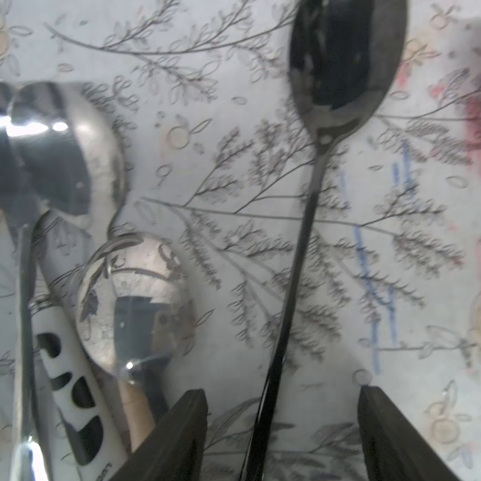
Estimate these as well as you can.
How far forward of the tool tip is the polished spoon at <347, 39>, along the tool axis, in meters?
0.042 m.
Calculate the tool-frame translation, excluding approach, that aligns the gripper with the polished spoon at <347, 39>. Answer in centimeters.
2.2 cm to the right, 10.3 cm up.
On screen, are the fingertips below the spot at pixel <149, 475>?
No.
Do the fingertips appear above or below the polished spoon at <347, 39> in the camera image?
Below.
